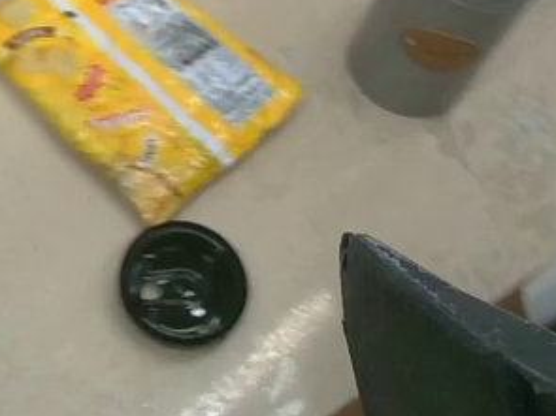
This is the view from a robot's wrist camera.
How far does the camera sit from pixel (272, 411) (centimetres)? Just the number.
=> 50.3
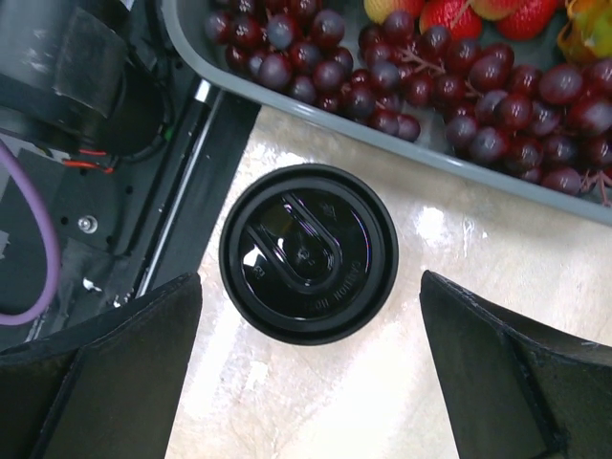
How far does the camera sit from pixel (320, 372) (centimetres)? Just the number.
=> 27.2
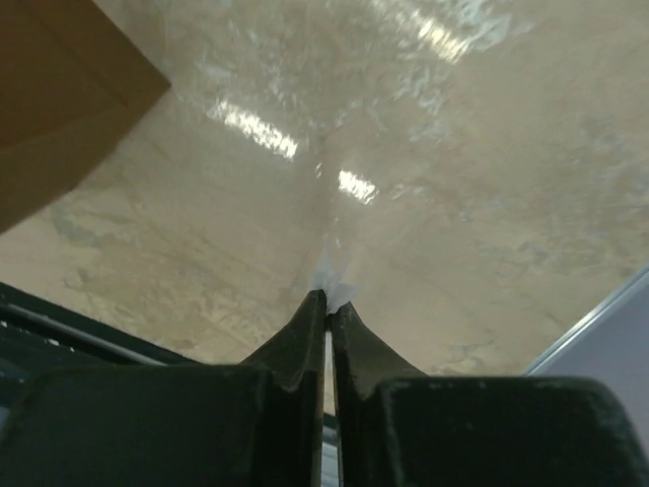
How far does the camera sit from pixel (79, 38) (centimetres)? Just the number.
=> 19.5
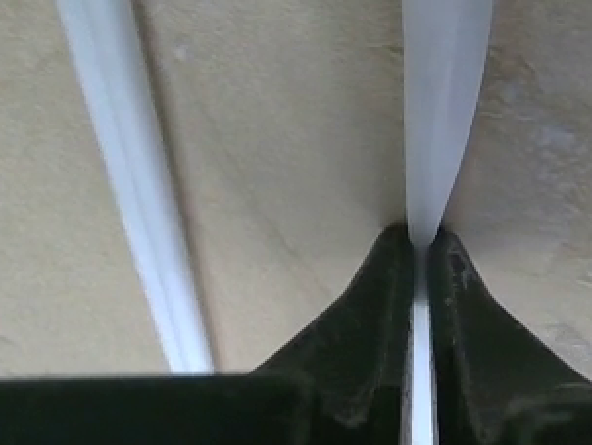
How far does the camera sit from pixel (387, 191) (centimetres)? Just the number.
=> 13.9
